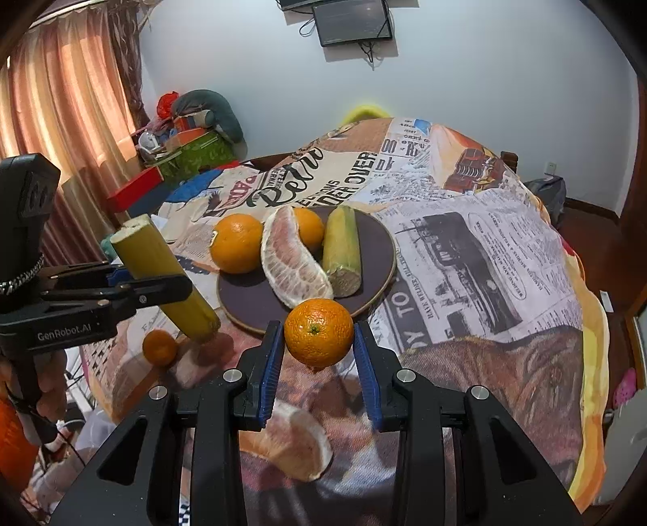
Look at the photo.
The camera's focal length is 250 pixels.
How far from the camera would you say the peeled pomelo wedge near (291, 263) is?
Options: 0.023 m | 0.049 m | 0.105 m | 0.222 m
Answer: 0.222 m
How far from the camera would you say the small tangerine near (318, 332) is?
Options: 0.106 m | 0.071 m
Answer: 0.106 m
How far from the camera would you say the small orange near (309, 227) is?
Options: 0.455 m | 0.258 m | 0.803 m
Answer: 0.258 m
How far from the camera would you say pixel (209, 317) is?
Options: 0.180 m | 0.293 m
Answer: 0.180 m
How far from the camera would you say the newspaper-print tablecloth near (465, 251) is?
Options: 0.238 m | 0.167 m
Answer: 0.238 m
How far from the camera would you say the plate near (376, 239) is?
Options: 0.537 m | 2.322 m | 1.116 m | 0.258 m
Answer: 0.258 m
